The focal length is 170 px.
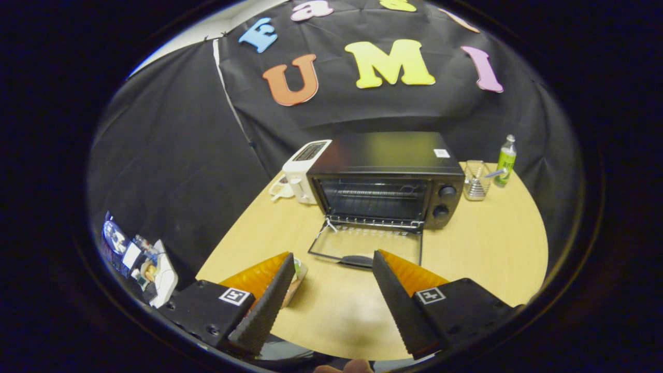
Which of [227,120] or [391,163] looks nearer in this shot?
[391,163]

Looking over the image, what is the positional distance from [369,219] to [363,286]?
187 millimetres

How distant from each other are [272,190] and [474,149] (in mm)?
939

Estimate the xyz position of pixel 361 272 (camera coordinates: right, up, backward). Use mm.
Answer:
(55, -204, -313)

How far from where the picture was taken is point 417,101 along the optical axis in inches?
21.03

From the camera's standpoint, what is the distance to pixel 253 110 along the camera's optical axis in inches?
29.38

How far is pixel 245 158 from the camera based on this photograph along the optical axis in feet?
2.921

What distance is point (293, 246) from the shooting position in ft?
1.367

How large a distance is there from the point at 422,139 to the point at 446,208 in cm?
20.8

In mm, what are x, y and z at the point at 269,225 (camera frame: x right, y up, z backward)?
(-221, -137, -512)

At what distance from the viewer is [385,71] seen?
49.2 cm

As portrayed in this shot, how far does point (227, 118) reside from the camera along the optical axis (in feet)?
2.407

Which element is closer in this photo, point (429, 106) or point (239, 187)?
point (429, 106)

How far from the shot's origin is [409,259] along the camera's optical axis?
30.9cm

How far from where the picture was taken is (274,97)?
27.04 inches

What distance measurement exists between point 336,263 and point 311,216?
8.20 inches

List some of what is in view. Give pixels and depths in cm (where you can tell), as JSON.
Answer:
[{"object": "white cup", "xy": [279, 189], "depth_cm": 64.5}, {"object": "white slot toaster", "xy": [302, 171]}, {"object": "wooden table", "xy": [481, 249]}, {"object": "green bottle", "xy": [506, 161]}, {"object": "clear glass holder", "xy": [476, 181]}, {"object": "black toaster oven", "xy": [386, 179], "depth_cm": 32.0}]

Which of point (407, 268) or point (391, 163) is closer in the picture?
point (407, 268)
